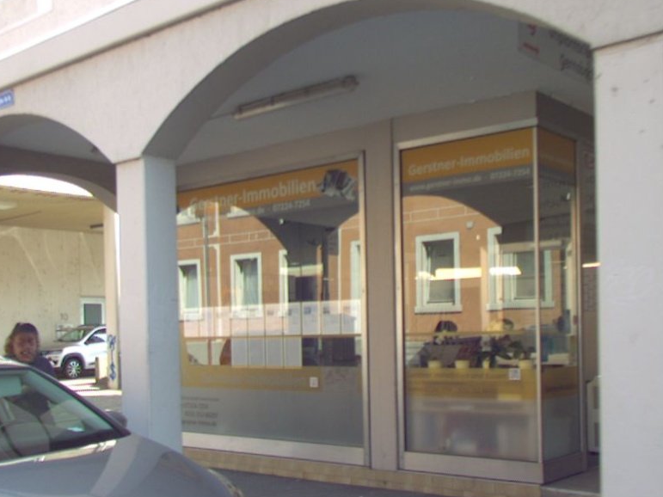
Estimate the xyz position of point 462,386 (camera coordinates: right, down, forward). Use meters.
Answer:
(1.15, 1.20, 7.68)

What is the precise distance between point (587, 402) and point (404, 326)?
1724 mm

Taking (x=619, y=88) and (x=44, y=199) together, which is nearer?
(x=619, y=88)

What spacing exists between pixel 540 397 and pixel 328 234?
576 cm

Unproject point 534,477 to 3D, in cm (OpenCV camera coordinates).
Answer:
(165, 183, 708)

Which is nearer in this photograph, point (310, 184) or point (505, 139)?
point (505, 139)

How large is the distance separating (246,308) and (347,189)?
1729 millimetres

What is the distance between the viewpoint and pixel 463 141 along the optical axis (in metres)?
7.74

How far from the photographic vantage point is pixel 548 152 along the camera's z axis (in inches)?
294

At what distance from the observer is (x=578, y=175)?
7.82 metres

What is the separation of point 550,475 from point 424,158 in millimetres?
2913

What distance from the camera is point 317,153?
28.3 ft

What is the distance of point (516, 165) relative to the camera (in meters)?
7.41

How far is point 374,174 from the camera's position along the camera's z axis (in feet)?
26.8

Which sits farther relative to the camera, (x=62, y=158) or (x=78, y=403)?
(x=62, y=158)

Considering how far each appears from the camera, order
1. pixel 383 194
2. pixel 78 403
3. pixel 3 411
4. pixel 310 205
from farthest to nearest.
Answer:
pixel 310 205
pixel 383 194
pixel 3 411
pixel 78 403

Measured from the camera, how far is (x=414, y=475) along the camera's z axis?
7683 mm

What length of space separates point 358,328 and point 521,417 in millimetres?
1759

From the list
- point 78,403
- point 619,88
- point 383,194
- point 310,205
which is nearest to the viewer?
point 619,88

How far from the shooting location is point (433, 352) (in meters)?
7.98

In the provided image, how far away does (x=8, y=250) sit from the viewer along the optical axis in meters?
24.6

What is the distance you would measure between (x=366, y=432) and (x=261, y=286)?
3234 mm

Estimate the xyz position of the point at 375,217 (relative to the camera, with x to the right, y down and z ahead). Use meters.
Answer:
(0.48, -0.32, 9.88)
